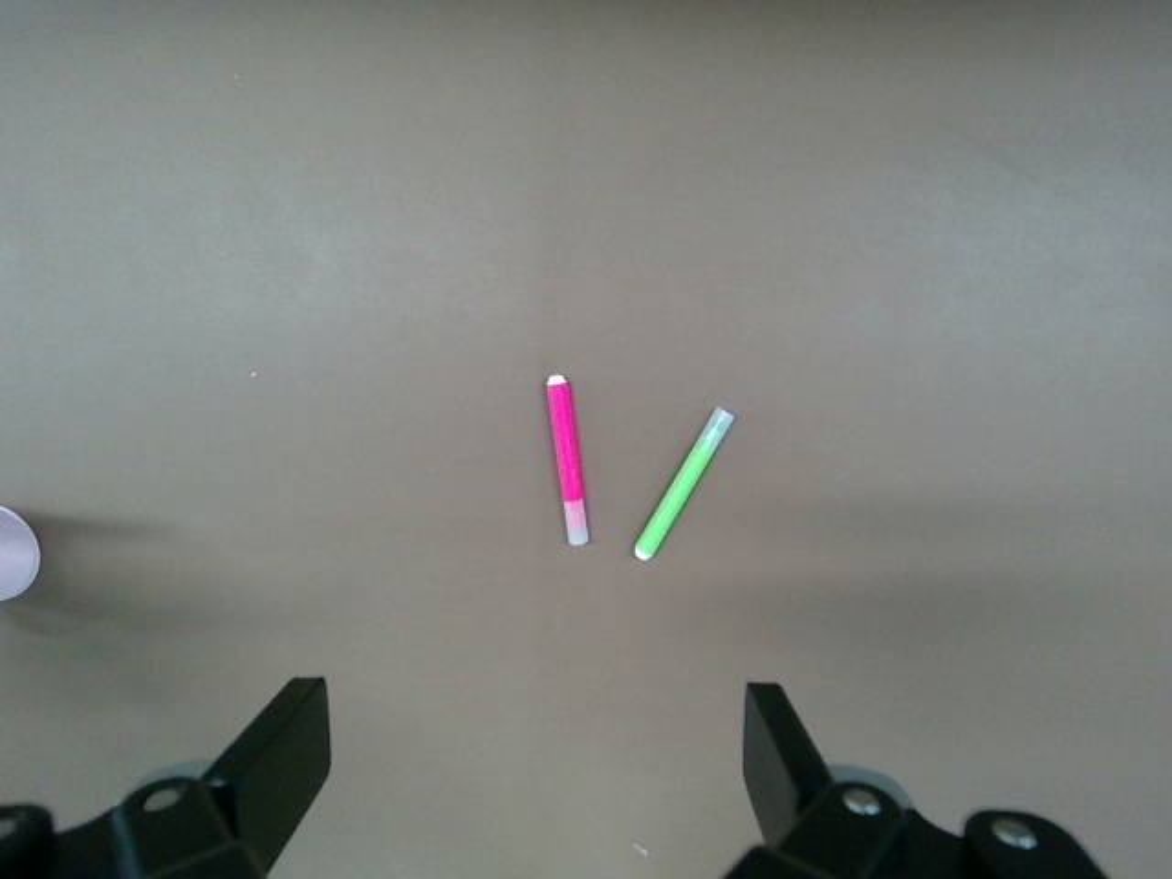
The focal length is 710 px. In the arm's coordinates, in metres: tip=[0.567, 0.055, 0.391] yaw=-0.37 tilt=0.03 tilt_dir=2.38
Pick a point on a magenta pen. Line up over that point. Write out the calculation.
Magenta pen: pixel (568, 462)
Spot straight below the gripper: (587, 466)
Offset right in the picture ≈ -0.014 m
Offset up in the picture ≈ 0.004 m
Picture right, in the arm's axes = (cos(yaw), sin(yaw)) = (cos(-0.37), sin(-0.37)) = (0.932, -0.362)
Picture up, in the arm's axes = (-sin(yaw), cos(yaw)) = (0.362, 0.932)
Move = offset right · picture right + offset up · picture up = -0.014 · (0.932, -0.362) + 0.004 · (0.362, 0.932) = (-0.012, 0.009) m
Target = tip + move = (0.567, 0.055) + (-0.012, 0.009) = (0.555, 0.064) m
Length of the move = √((-0.012)² + 0.009²) = 0.015 m
Lined up already (within 0.02 m)? 0.015 < 0.02, so yes
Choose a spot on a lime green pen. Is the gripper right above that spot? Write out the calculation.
Lime green pen: pixel (685, 482)
Spot straight below the gripper: (587, 466)
Offset right in the picture ≈ 0.076 m
Offset up in the picture ≈ -0.012 m
Picture right, in the arm's axes = (cos(yaw), sin(yaw)) = (cos(-0.37), sin(-0.37)) = (0.932, -0.362)
Picture up, in the arm's axes = (-sin(yaw), cos(yaw)) = (0.362, 0.932)
Move = offset right · picture right + offset up · picture up = 0.076 · (0.932, -0.362) + (-0.012) · (0.362, 0.932) = (0.066, -0.039) m
Target = tip + move = (0.567, 0.055) + (0.066, -0.039) = (0.633, 0.016) m
Length of the move = √(0.066² + (-0.039)²) = 0.077 m
Lined up (within 0.02 m)? 0.077 ≥ 0.02, so no
